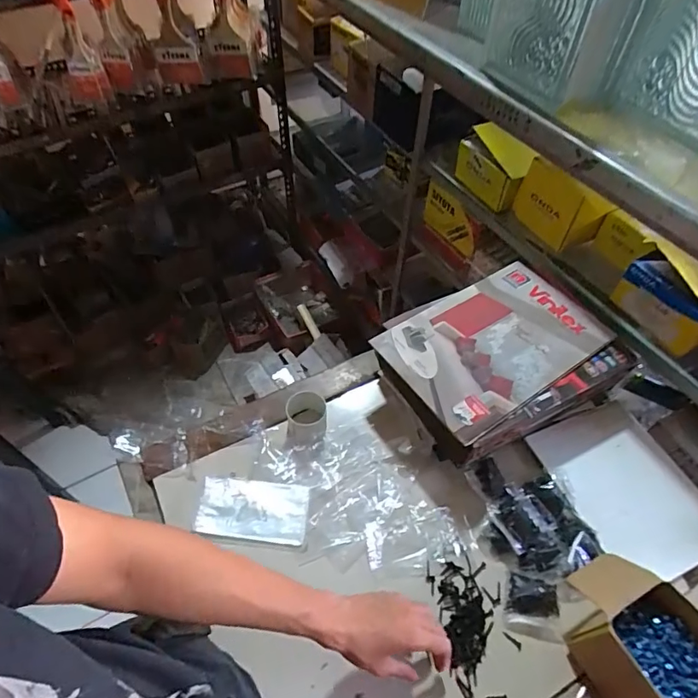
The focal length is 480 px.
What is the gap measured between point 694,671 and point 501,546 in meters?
0.227

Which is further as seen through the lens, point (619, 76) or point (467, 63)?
point (467, 63)

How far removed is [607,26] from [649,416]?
679 mm

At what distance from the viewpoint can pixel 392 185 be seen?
5.093 ft

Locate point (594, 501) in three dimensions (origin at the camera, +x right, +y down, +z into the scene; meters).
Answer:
(0.349, 0.217, 0.688)

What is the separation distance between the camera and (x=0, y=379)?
61.99 inches

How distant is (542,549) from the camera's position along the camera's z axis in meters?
0.630

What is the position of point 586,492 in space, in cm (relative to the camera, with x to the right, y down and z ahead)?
(34.2, 20.7, 69.5)

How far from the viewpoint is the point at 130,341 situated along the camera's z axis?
1.753 metres

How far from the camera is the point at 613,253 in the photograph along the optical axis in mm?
887

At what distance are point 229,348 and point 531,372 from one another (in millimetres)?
1313

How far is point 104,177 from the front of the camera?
1529 millimetres

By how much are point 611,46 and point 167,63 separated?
3.342 ft

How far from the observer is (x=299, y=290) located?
6.118 ft

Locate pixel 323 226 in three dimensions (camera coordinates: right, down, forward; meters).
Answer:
(-0.094, -0.457, 1.803)

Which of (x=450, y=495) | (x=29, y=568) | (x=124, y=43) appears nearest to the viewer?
(x=29, y=568)

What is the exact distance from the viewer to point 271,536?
0.658 metres

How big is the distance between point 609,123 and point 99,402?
1.653 meters

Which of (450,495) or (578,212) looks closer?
(450,495)

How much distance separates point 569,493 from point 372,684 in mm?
363

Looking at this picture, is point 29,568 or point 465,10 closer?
point 29,568

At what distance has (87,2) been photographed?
107.6 centimetres

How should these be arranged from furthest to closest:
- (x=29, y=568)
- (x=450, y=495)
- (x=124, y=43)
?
(x=124, y=43), (x=450, y=495), (x=29, y=568)
